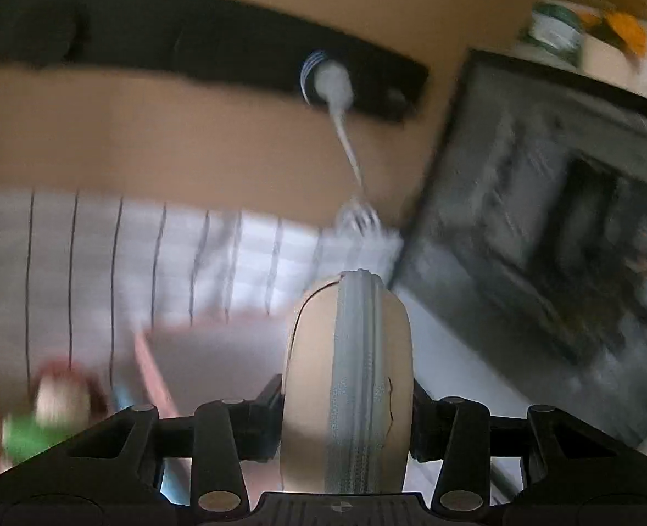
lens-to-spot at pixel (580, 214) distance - 12.3 inches.
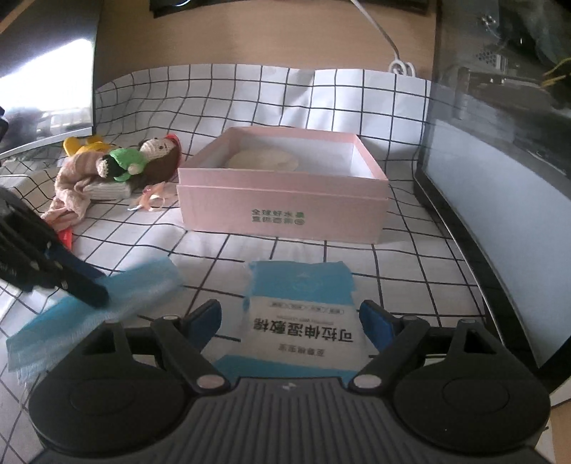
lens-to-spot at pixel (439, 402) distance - 1.8 inches.
